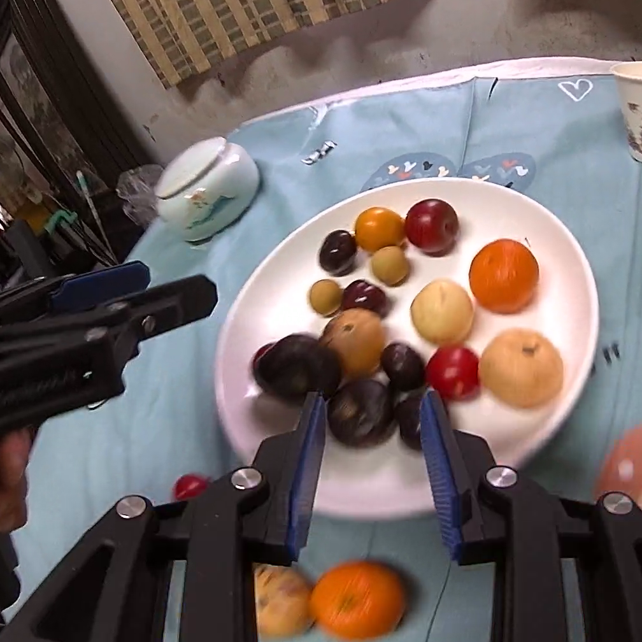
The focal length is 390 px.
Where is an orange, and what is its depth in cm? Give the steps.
Location: (505, 270)
Edge pixels: (492, 310), (515, 240)
Apparent span = sqrt((515 - 492)**2 + (310 - 240)**2) = 74 px
Real span ~ 4.4 cm
Depth = focal length * real span / apparent span = 390 * 4.4 / 74 = 23.2 cm
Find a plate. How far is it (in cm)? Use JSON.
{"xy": [381, 483], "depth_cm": 19.5}
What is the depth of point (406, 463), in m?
0.199
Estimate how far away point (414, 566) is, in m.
0.168
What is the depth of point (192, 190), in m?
0.388
